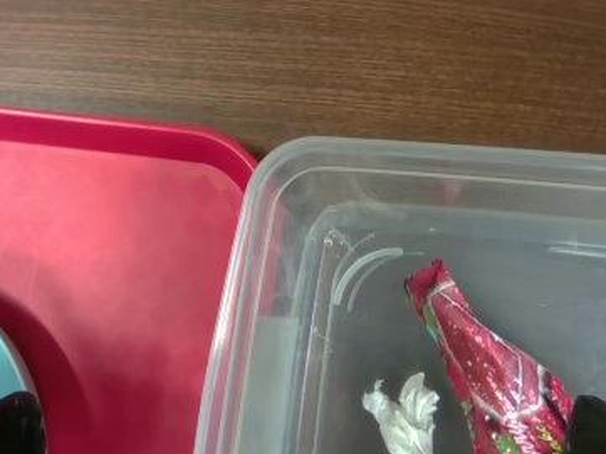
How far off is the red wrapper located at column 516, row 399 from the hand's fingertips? Roughly 14.9cm
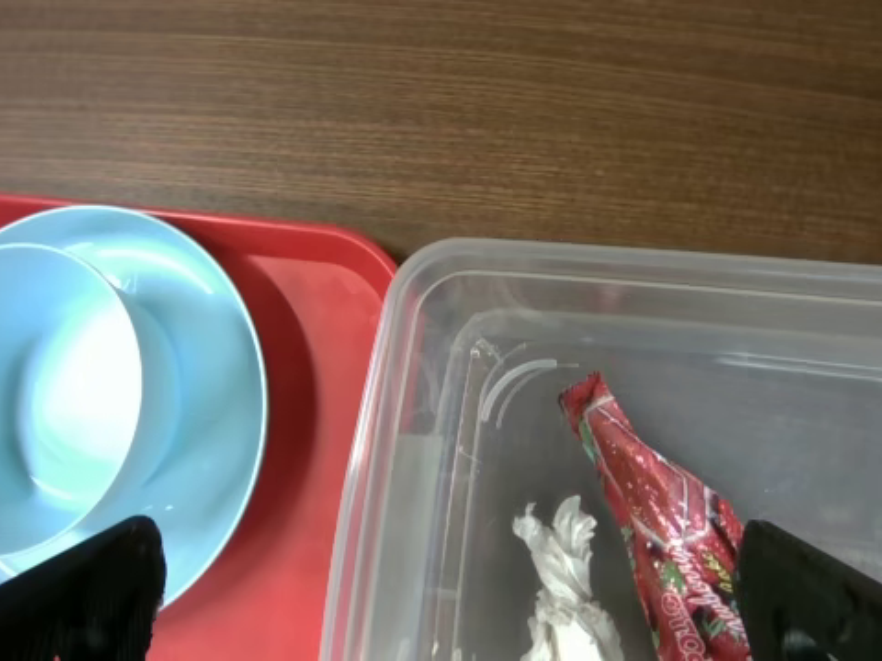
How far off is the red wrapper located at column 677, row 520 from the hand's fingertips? Roughly 14.8cm
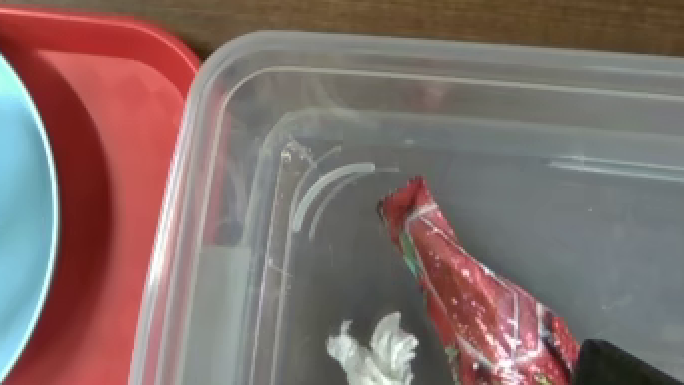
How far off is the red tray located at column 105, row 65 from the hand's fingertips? Roughly 19.2cm
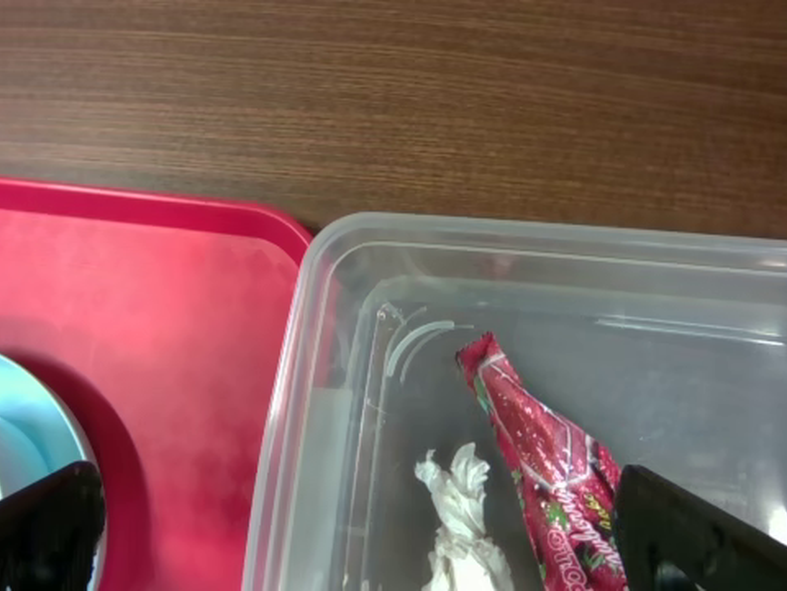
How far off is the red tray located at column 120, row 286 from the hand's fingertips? Roughly 21.8cm
